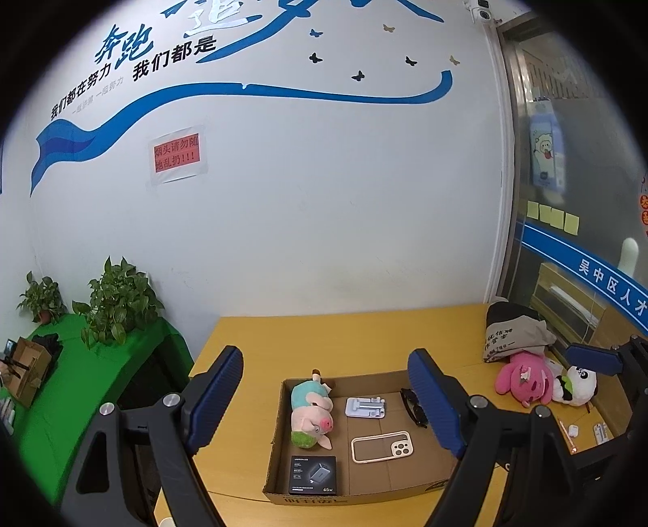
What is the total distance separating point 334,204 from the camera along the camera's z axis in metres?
0.923

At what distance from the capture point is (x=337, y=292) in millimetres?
1082

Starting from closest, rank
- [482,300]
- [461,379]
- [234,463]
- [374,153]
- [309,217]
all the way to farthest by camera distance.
[234,463], [461,379], [374,153], [309,217], [482,300]

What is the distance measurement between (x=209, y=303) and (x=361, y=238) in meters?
0.758

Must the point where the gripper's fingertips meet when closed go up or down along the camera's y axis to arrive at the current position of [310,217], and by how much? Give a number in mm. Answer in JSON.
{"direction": "up", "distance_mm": 272}

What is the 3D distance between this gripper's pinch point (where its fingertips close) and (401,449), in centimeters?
58.6

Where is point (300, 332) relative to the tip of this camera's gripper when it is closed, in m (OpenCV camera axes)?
(-0.097, 0.186, 0.883)

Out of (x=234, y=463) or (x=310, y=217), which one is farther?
(x=310, y=217)

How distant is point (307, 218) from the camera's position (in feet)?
3.104

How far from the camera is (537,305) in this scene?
841 mm

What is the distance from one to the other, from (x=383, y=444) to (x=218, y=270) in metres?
0.922

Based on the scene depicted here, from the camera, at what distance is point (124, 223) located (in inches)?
36.39

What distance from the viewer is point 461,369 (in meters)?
0.742

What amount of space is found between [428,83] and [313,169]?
0.603m

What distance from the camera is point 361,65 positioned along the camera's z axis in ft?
2.214

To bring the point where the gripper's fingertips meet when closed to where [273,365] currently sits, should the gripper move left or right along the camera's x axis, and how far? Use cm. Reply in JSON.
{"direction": "left", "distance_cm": 18.2}

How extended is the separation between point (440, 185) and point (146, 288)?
1.415 meters

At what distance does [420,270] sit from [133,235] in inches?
53.97

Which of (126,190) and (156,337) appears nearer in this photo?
(126,190)

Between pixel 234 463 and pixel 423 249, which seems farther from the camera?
pixel 423 249

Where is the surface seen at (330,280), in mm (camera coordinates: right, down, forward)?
(25, 5, 1058)

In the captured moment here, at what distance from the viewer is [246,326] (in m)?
1.069

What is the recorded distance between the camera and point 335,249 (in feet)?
3.276

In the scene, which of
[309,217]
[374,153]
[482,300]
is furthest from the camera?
[482,300]

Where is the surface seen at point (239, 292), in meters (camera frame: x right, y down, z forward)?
(-0.383, 0.058, 1.081)

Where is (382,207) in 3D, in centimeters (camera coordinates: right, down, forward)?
(22.6, -27.8, 92.5)

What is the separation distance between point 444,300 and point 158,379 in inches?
65.03
